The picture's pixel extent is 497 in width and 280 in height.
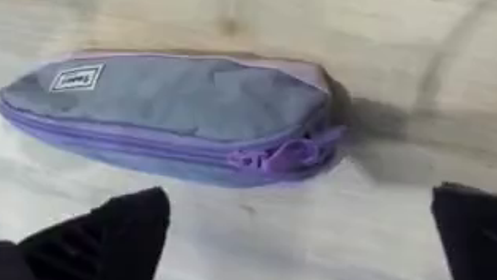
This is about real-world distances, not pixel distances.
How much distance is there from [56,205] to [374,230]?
0.888 feet

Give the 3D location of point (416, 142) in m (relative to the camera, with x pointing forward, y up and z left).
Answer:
(0.365, -0.002, -0.108)

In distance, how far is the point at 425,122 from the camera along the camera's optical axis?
36.0 cm

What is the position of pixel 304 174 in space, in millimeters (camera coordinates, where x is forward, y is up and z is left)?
(344, -21, -34)

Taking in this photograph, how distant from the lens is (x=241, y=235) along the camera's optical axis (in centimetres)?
43.2

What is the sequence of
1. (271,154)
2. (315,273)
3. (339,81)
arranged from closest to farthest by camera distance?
(271,154)
(339,81)
(315,273)

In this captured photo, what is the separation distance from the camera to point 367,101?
37.3 cm

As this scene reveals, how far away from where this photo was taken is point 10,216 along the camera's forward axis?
52.4 cm

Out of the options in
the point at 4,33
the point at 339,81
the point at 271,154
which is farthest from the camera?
the point at 4,33

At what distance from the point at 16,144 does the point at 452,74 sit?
35.7 cm

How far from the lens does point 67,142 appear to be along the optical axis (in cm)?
36.5

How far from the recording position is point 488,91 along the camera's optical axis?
1.118 ft

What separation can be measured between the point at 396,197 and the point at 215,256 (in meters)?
0.150

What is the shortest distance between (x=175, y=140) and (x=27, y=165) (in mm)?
225

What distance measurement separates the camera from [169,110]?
33.3 centimetres

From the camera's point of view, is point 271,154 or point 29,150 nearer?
point 271,154

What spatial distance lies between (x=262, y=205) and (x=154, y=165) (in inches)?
3.90

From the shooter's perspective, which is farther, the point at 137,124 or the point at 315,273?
the point at 315,273

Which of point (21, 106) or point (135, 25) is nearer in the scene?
point (21, 106)

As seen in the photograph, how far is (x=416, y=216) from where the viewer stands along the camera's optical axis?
0.373 metres

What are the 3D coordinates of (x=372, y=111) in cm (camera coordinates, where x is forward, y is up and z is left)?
(37.3, 1.9, -8.1)

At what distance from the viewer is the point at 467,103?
0.348 meters

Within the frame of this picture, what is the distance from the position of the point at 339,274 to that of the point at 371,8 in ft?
0.603
